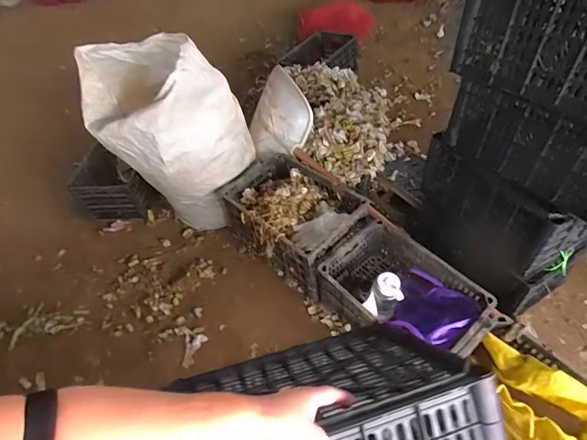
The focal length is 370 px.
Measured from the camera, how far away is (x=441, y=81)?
6.803 feet

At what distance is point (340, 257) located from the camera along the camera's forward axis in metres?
1.210

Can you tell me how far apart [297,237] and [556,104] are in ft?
2.608

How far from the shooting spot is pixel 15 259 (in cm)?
172.3

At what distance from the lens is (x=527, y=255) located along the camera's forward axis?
97.3 cm

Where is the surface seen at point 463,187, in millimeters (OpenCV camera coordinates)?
(520, -100, 1142)

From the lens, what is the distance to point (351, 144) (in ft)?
4.627

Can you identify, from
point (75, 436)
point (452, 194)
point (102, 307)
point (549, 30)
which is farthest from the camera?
point (102, 307)

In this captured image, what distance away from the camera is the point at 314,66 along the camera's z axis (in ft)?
6.246

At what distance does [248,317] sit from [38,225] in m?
1.238

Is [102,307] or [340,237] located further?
[102,307]

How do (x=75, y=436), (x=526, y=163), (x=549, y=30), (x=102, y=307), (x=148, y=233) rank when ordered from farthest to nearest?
1. (x=148, y=233)
2. (x=102, y=307)
3. (x=526, y=163)
4. (x=549, y=30)
5. (x=75, y=436)

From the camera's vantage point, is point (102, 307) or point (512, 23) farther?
point (102, 307)

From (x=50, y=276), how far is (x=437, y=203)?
5.361ft

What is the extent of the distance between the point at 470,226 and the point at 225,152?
879mm

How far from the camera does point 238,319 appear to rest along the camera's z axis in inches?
52.37

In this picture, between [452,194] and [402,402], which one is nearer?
[402,402]

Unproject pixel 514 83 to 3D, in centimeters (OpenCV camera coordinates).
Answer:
(50.5, -31.2, 85.1)

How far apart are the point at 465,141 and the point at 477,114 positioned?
9.6 centimetres

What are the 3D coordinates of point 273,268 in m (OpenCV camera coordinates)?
(-0.075, 0.188, 1.434)

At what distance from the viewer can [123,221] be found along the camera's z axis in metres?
1.736

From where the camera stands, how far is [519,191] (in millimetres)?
970

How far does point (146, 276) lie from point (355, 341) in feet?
3.583
